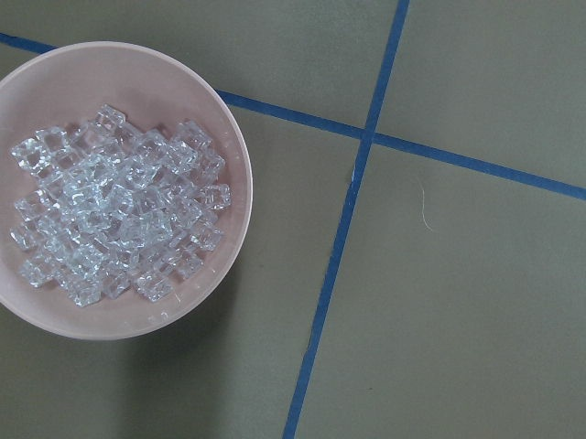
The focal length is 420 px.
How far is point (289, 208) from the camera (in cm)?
38.3
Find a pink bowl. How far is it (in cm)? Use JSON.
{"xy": [59, 89], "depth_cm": 31.5}
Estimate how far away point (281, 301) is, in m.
0.38
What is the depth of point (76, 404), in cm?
37.4
